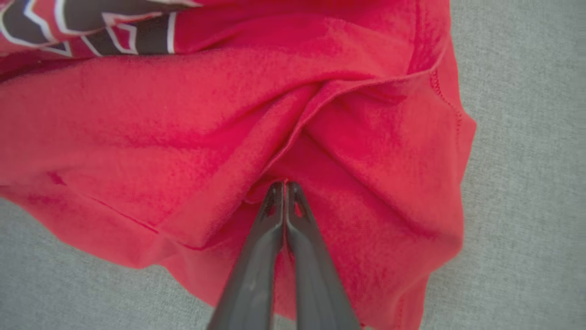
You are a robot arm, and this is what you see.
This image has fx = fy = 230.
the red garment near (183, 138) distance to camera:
10.7 centimeters.
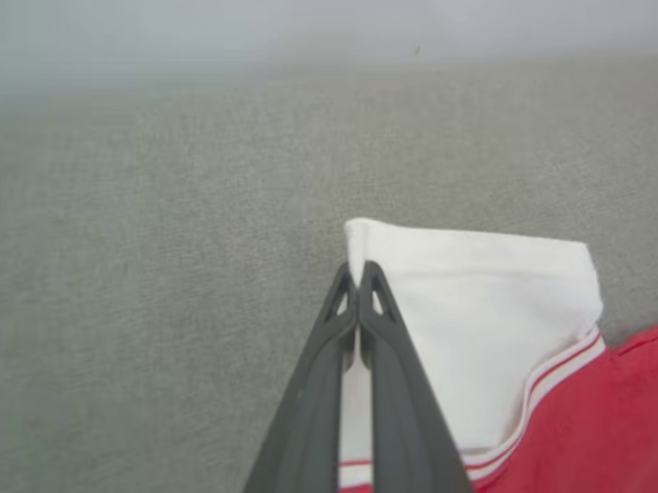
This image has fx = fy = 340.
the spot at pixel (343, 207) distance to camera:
19.5 centimeters.
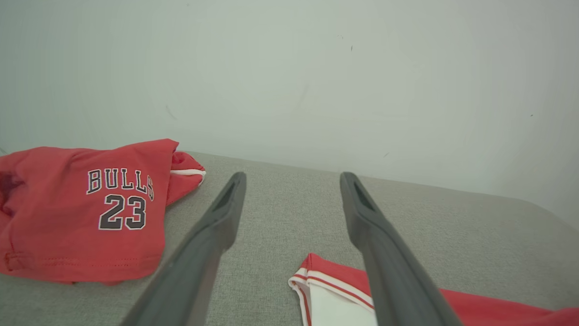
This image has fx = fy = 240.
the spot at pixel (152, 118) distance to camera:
58.4 centimeters.
